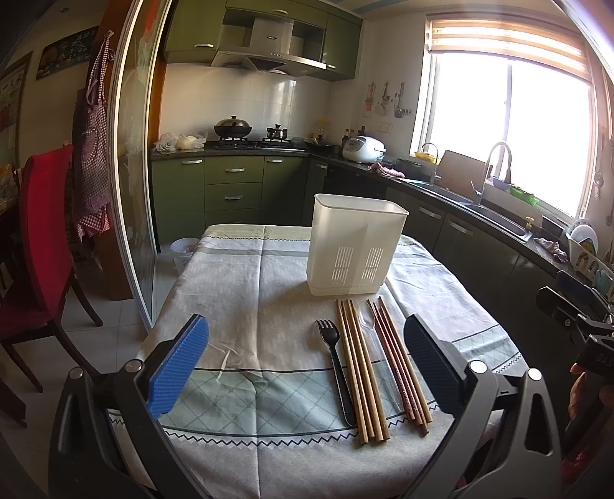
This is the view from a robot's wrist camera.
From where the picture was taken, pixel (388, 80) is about 158 centimetres away.
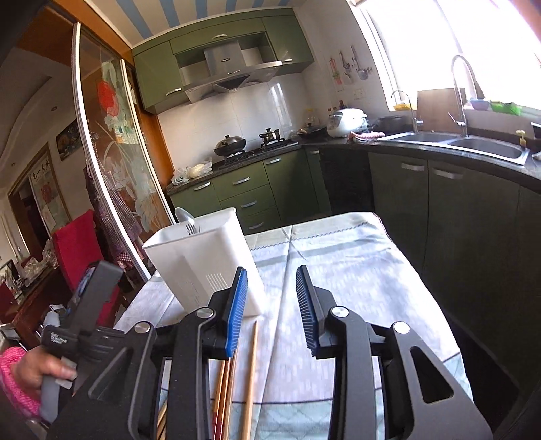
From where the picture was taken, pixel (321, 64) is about 161 centimetres away.
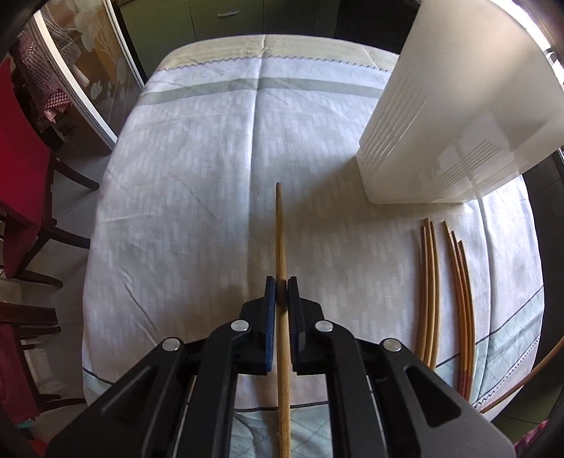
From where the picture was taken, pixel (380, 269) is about 14 centimetres away.
